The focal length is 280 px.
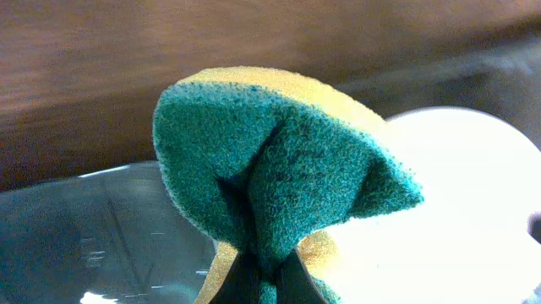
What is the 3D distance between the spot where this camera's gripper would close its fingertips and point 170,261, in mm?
153

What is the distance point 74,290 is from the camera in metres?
0.21

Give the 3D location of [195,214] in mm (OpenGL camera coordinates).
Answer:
(-23, -19, -84)

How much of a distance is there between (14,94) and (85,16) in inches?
2.75

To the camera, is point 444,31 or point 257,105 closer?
point 257,105

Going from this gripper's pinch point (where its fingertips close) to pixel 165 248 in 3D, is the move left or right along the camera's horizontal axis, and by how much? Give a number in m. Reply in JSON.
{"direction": "left", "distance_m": 0.081}

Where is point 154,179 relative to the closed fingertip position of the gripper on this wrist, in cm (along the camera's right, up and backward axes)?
(-8.4, 1.4, -10.3)

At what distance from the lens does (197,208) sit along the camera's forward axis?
0.08 m

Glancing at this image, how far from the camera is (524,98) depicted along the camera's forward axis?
217 millimetres

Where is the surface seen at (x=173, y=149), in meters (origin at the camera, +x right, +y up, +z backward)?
(-0.027, 0.001, -0.077)

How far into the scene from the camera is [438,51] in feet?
0.66

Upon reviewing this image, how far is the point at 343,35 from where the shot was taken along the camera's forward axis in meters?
0.19

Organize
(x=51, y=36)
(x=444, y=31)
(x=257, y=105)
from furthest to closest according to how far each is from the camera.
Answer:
(x=444, y=31)
(x=51, y=36)
(x=257, y=105)

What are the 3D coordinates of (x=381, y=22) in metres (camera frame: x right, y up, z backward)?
(0.078, 0.092, -0.192)

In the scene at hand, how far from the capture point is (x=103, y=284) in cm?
21.5

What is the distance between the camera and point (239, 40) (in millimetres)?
185

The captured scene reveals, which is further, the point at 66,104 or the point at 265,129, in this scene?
the point at 66,104

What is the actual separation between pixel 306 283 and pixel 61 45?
20.7 cm

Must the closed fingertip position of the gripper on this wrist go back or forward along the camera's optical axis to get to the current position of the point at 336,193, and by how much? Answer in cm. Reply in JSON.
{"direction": "back", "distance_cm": 1.9}

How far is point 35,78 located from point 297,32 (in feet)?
0.58

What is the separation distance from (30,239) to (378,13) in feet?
0.98

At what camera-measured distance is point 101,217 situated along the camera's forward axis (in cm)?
20.1

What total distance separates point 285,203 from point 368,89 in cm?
15.4

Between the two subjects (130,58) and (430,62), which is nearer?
(130,58)

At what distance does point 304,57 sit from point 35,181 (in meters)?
0.21

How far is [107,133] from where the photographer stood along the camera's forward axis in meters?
0.19

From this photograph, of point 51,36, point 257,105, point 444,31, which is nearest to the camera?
point 257,105
